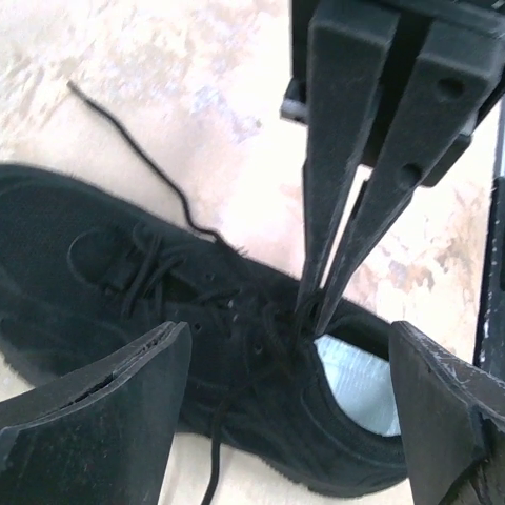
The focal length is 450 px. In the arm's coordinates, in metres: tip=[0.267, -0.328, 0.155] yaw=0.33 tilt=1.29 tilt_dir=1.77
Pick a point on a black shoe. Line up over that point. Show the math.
Black shoe: pixel (74, 270)
Where the gripper would land: (241, 363)
Gap right in the picture ≈ -0.072 m
Gap up in the picture ≈ 0.036 m
Picture right, in the arm's axes = (cos(yaw), sin(yaw)) = (cos(0.33), sin(0.33)) = (0.946, 0.324)
Picture up, in the arm's axes = (-sin(yaw), cos(yaw)) = (-0.324, 0.946)
Move = gap right * picture right + gap up * picture up = -0.072 * (0.946, 0.324) + 0.036 * (-0.324, 0.946) = (-0.080, 0.011) m
Goal = tip + move = (0.267, -0.328) + (-0.080, 0.011) = (0.187, -0.317) m
Length of the move = sqrt((-0.080)^2 + 0.011^2) = 0.081 m
Lined up already (within 0.02 m)? 0.081 >= 0.02, so no
